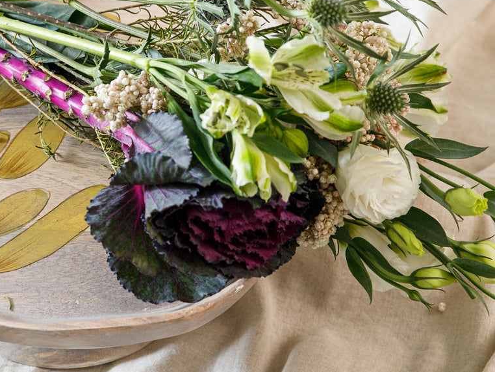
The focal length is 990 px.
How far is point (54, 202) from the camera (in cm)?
60.6
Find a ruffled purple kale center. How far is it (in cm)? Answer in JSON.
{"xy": [240, 230], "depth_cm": 47.5}
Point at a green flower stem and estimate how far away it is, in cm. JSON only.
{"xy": [38, 33], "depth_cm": 57.5}
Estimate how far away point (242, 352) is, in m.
0.622
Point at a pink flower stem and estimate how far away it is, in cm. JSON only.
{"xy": [40, 86], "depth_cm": 59.6}
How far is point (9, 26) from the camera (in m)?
0.596
